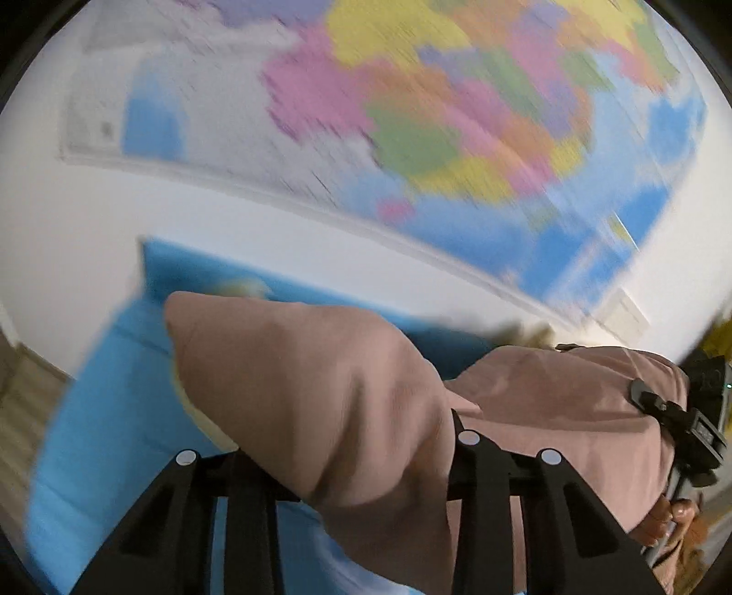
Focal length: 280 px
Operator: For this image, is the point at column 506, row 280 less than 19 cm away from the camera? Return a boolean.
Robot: false
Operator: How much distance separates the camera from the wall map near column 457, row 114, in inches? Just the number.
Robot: 8.9
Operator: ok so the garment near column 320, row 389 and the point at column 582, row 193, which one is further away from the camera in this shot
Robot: point at column 582, row 193
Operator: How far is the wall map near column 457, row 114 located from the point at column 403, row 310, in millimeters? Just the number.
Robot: 272
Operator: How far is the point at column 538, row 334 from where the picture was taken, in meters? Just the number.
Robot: 0.405
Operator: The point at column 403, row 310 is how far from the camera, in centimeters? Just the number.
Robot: 40.6
